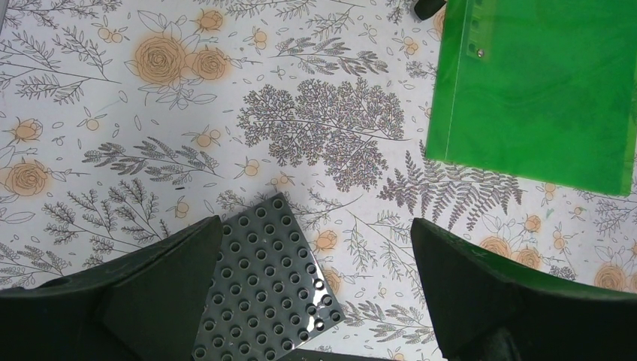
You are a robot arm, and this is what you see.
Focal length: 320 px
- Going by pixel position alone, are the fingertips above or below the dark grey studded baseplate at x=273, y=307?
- above
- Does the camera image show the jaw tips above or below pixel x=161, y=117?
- below
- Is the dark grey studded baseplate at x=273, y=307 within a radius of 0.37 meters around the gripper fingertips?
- yes
